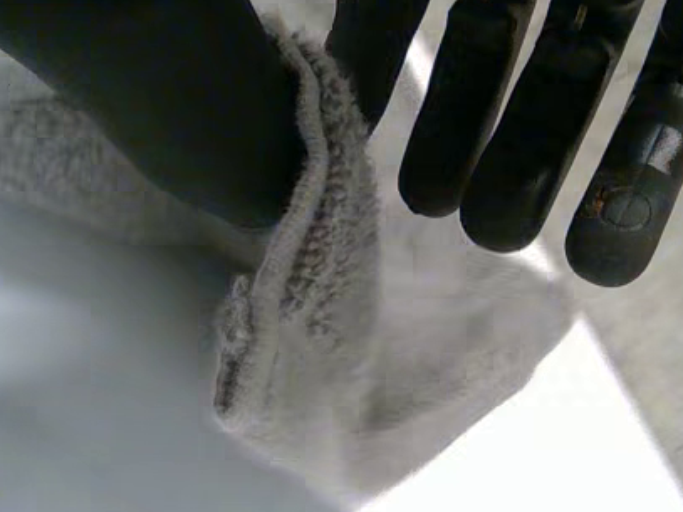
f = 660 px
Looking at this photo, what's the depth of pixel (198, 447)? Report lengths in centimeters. 20.2 cm.
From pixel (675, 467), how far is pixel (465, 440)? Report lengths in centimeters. 33.1 cm.
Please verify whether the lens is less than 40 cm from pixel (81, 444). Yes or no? Yes.
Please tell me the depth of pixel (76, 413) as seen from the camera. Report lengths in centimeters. 18.1 cm.
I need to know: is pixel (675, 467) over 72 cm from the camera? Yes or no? No.
